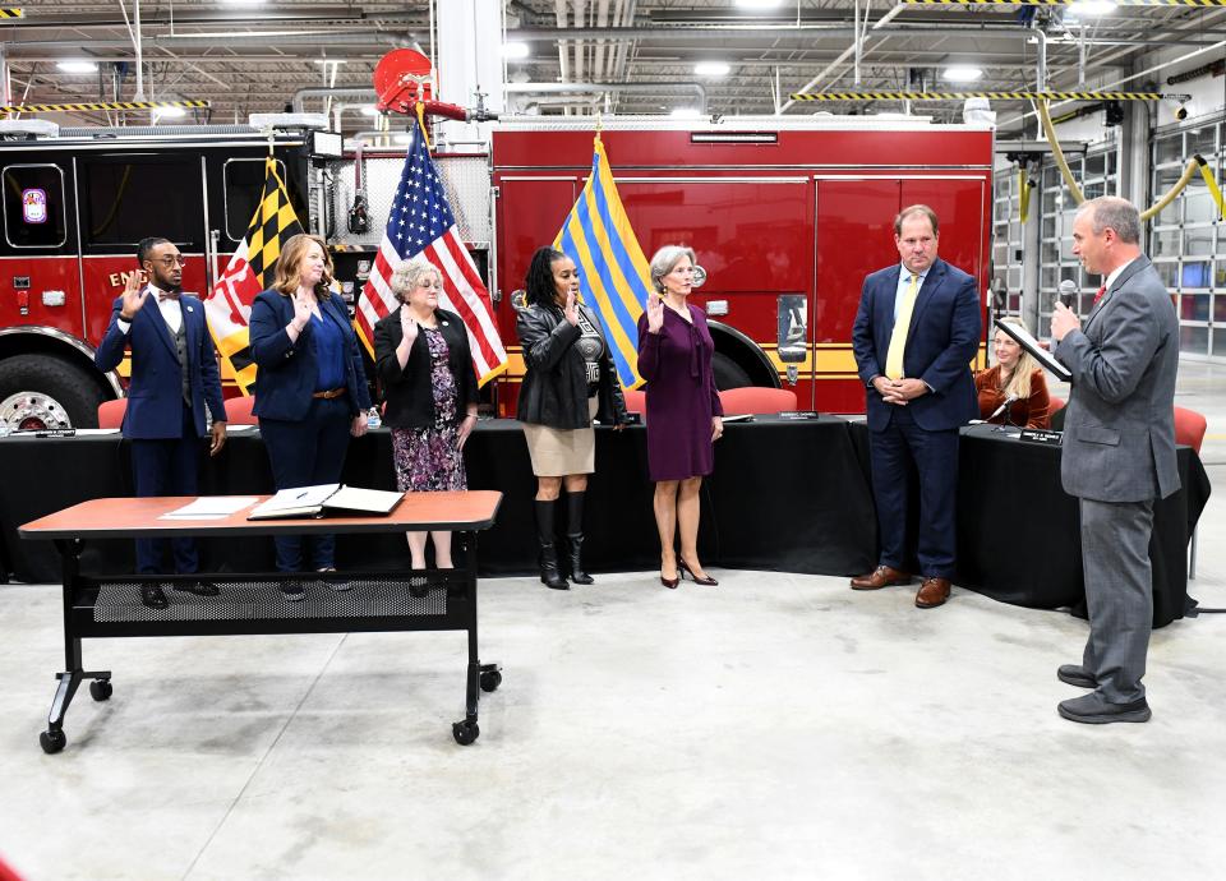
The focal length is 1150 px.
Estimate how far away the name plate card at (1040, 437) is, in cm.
568.8
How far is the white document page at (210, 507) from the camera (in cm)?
433.2
